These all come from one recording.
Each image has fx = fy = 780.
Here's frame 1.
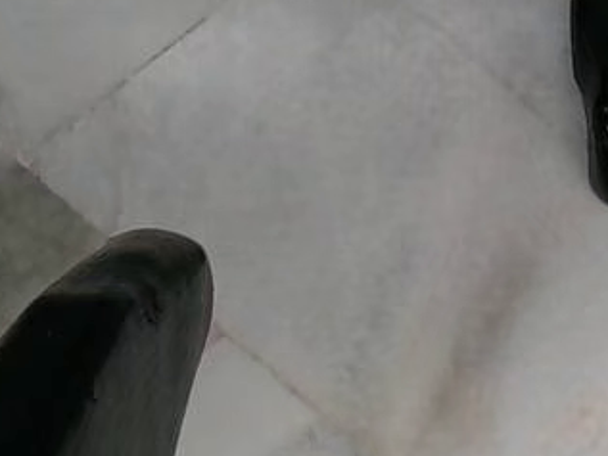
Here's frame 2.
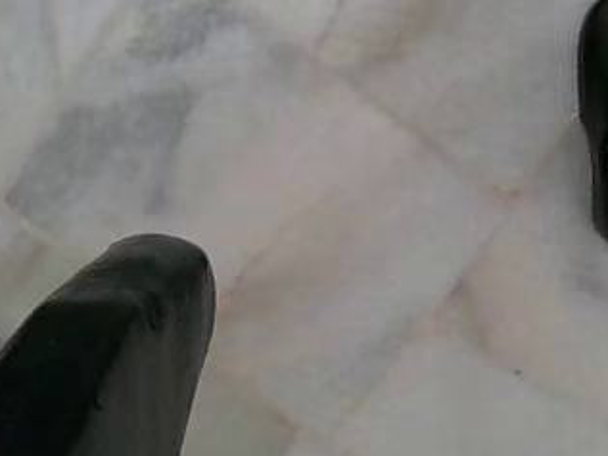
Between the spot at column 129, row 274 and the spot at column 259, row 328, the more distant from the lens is the spot at column 259, row 328.
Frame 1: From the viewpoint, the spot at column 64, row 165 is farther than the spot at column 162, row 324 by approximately 565mm.
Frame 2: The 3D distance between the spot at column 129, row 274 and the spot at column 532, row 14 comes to 525mm.
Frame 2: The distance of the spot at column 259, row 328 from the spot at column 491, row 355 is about 193mm.
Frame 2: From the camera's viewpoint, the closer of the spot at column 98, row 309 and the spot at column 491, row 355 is the spot at column 98, row 309.
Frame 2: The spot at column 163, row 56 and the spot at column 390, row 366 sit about 307mm from each other.
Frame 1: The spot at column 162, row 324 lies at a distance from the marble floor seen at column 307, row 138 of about 528mm.
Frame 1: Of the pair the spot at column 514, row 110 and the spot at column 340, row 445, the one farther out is the spot at column 340, row 445.
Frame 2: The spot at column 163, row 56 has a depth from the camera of 624mm.
